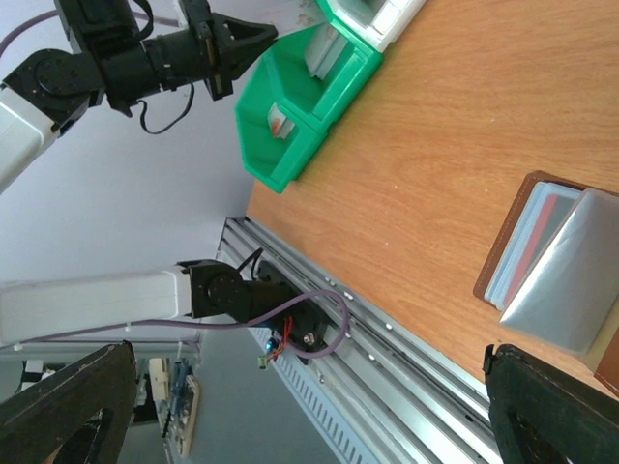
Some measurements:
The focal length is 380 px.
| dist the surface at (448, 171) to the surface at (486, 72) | 9.1 cm |
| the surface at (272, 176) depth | 55.4 cm |
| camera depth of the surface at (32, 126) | 35.6 cm |
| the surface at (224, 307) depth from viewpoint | 45.7 cm |
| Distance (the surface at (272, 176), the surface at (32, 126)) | 28.9 cm |
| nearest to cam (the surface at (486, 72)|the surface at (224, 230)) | The surface at (486, 72) |
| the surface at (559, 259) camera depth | 21.5 cm |
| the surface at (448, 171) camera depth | 34.7 cm |
